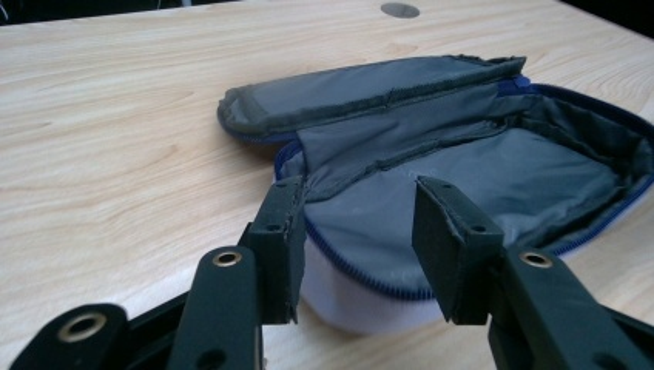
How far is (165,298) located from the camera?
6.07 inches

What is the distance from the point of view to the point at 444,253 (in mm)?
82

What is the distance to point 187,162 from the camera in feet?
0.702

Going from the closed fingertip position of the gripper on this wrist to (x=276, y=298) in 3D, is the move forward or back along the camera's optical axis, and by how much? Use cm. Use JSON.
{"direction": "back", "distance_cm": 3.7}

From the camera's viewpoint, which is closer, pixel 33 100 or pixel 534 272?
pixel 534 272

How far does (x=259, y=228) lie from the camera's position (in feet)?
0.248

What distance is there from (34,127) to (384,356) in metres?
0.266

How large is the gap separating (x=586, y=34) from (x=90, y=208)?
1.746 feet

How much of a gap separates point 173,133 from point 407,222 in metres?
0.169

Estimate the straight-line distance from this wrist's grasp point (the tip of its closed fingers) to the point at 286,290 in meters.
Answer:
0.045

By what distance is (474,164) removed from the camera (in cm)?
21.6

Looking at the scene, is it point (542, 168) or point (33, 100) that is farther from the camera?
point (33, 100)

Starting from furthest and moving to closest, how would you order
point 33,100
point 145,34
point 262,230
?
1. point 145,34
2. point 33,100
3. point 262,230

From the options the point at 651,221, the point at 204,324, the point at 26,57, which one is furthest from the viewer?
the point at 26,57

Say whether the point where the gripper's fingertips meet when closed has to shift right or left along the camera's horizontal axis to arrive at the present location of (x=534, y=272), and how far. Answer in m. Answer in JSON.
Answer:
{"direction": "right", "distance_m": 0.031}

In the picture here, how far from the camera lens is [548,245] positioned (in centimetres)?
16.7

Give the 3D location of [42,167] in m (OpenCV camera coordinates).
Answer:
(-0.174, -0.011, 0.203)

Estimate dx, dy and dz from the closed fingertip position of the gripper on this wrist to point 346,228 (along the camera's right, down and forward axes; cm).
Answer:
(0.0, 1.5, 6.1)

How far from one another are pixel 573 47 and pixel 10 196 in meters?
0.520

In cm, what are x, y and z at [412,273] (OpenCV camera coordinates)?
(3.8, 3.9, 14.9)

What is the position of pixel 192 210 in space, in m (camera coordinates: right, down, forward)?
(-0.076, 0.014, 0.189)

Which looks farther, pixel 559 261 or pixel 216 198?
pixel 216 198

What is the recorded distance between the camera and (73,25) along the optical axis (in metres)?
0.332

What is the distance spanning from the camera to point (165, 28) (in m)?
0.341

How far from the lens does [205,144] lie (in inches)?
8.94

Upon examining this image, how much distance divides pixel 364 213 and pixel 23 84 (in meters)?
0.286

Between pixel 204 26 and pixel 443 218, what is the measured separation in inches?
13.93
